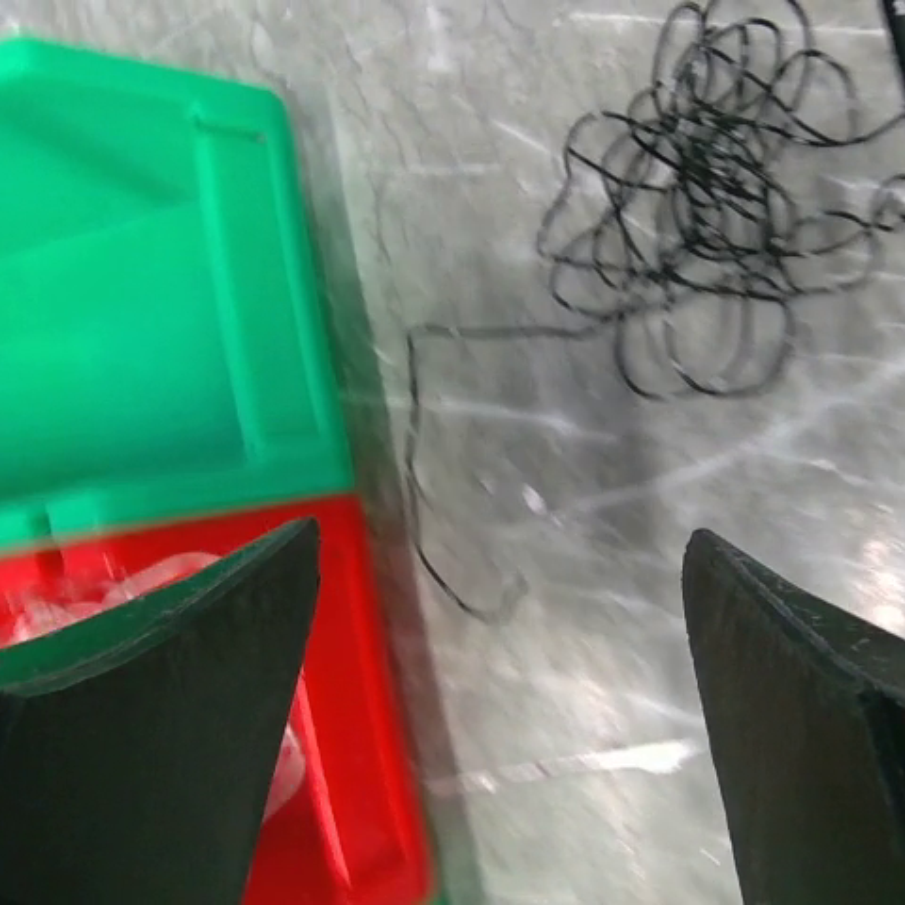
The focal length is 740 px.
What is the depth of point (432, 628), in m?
0.24
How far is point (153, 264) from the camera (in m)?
0.25
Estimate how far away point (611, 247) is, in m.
0.23
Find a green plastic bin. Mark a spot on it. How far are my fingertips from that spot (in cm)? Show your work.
Where the fingertips would meet: pixel (499, 545), depth ≈ 14.9 cm
Green plastic bin: pixel (131, 372), depth ≈ 25.6 cm
Forward = object depth − fingertip depth = 25.6 − 14.9 = 10.7 cm
Right of the fingertips ≈ -13.3 cm
Down from the fingertips ≈ -4.7 cm
Total distance = √(forward² + right² + down²) = √(10.7² + (-13.3)² + (-4.7)²) = 17.7 cm
